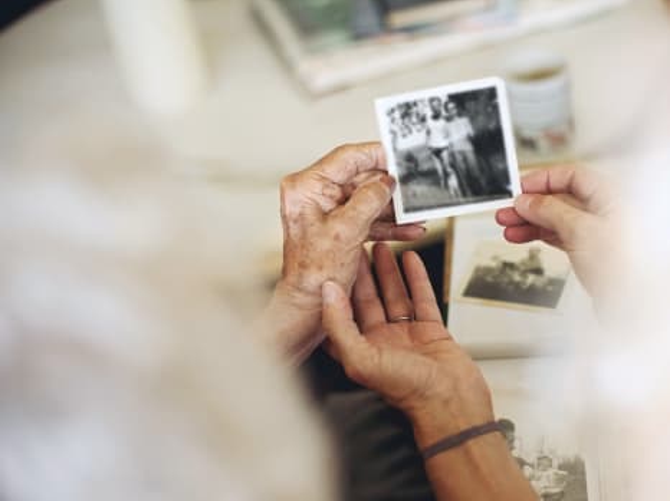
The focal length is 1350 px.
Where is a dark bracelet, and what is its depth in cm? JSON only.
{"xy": [460, 438], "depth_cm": 90.1}
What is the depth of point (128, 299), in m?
0.809
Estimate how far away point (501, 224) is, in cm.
106.0
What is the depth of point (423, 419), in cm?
90.6
